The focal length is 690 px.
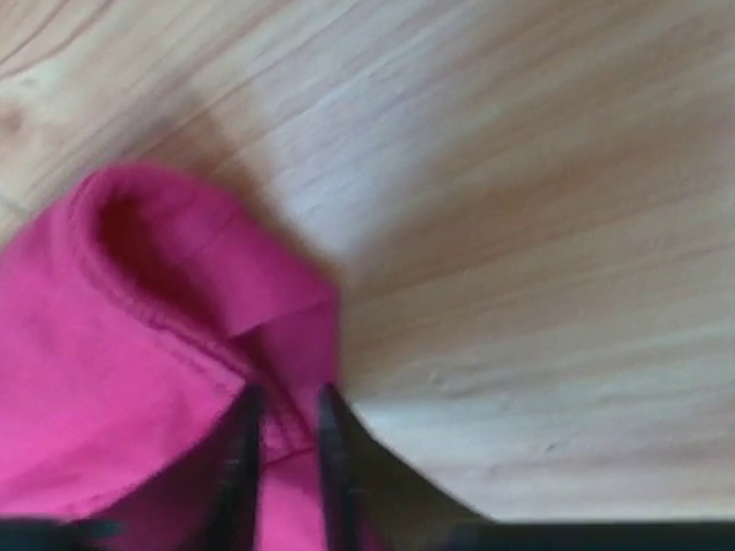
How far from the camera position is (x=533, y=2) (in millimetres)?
96

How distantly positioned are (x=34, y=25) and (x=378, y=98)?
0.07 m

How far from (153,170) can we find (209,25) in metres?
0.03

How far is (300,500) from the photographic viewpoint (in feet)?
0.52

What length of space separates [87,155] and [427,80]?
0.07 metres

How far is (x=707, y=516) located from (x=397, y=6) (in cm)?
10.6

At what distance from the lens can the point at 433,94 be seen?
0.352ft

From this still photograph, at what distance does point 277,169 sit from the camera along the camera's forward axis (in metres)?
0.12

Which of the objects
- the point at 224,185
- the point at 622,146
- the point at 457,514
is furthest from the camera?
the point at 224,185

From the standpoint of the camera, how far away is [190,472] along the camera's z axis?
9.4cm

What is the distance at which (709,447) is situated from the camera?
123 mm

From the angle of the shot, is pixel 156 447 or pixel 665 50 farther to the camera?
pixel 156 447

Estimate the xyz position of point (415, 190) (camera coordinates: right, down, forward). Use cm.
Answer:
(0.8, -1.4, 11.7)

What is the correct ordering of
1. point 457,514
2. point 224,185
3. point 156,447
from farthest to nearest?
point 156,447, point 224,185, point 457,514

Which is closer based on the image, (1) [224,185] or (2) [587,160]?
(2) [587,160]

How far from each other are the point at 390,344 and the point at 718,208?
0.200 feet

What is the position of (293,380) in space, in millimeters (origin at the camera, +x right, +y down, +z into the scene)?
(-16, 22, 141)

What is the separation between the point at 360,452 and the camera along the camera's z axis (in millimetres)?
105

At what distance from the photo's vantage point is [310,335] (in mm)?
136

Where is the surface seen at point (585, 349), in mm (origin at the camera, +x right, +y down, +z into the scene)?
(37, 13, 121)

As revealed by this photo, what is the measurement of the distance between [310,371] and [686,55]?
0.09 m

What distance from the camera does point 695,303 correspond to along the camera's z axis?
0.361 feet

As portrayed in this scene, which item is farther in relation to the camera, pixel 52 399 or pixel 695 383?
pixel 52 399
